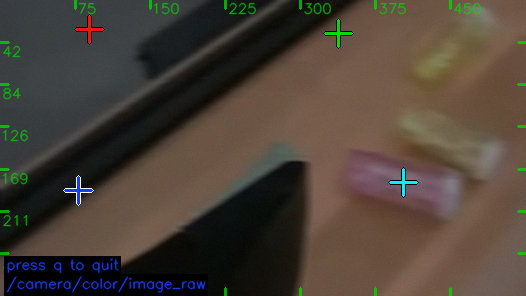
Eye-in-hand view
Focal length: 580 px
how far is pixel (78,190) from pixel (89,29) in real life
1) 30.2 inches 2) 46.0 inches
2
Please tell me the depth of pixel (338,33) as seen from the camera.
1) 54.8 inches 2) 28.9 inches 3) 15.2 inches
3
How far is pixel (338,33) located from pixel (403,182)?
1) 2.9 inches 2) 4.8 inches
2
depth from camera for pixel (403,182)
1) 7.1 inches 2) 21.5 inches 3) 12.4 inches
3
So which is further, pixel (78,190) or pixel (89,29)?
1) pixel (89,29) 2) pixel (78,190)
1
